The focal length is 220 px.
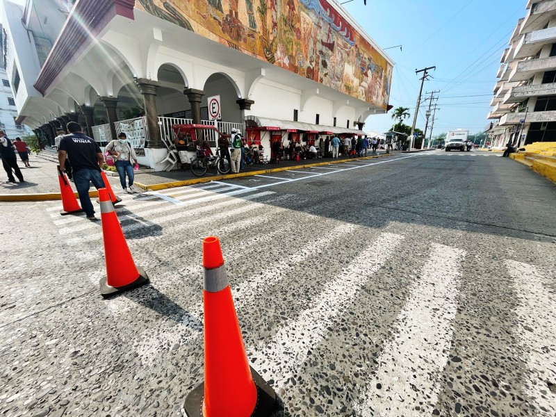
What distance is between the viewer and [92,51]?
1100 centimetres

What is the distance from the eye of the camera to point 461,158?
69.5 ft

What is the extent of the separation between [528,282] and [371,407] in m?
2.46

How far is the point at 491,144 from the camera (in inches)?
2835

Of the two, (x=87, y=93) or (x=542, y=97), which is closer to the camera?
(x=87, y=93)

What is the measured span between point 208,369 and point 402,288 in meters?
1.98

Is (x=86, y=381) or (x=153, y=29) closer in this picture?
(x=86, y=381)

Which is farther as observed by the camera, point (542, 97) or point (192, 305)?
point (542, 97)

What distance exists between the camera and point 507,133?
148 feet

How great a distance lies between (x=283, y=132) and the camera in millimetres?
17297

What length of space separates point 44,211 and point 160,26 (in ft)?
26.5

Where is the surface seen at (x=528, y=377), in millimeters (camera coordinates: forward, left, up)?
(1394, -1566, -1053)

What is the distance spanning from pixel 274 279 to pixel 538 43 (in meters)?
47.1

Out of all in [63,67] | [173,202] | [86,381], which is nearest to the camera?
[86,381]

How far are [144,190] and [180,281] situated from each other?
20.4 feet

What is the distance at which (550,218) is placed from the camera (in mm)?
4324

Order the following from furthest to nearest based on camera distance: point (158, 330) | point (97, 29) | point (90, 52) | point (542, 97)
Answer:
point (542, 97), point (90, 52), point (97, 29), point (158, 330)

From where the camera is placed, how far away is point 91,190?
7102 millimetres

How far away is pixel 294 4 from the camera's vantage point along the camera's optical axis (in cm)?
1343

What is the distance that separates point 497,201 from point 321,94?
18.3 meters

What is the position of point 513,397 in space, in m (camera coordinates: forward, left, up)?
(1.29, -1.36, -1.09)

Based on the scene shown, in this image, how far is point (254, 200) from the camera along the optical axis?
19.4 ft

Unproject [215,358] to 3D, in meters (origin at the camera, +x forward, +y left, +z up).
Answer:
(1.20, 0.33, -0.80)
